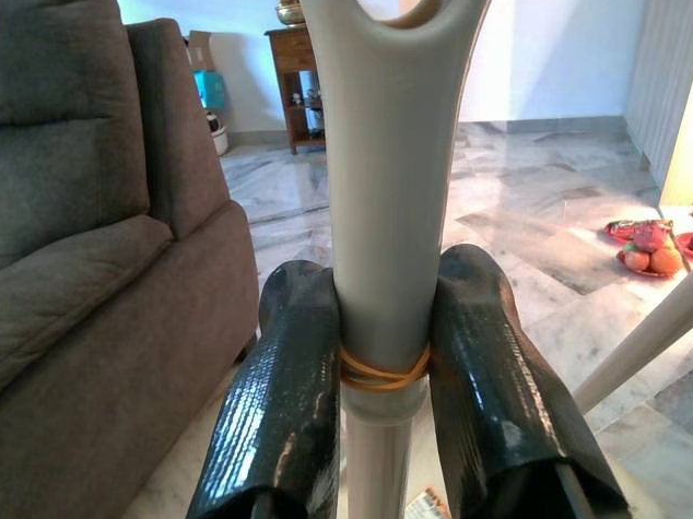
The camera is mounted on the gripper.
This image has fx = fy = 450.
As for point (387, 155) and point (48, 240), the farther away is point (48, 240).
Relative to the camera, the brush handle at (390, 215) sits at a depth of 7.1 cm.
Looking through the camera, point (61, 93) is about 75.3 cm away.
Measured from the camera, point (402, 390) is 9.3 cm away.
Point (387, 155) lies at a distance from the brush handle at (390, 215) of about 1.0 cm.
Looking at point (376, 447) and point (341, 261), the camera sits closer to point (341, 261).
